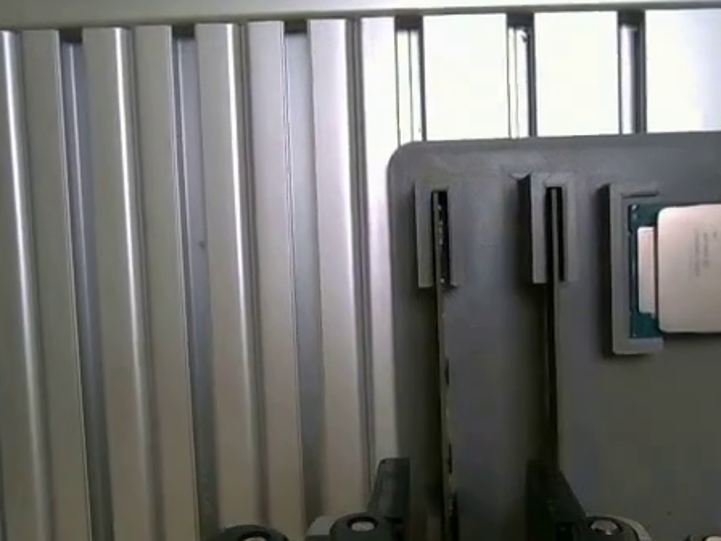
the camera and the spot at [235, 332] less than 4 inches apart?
no
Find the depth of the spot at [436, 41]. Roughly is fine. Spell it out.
nine inches
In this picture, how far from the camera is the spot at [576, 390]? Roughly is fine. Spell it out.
eight inches
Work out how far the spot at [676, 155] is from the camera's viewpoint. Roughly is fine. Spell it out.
eight inches
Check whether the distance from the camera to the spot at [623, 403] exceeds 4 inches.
yes
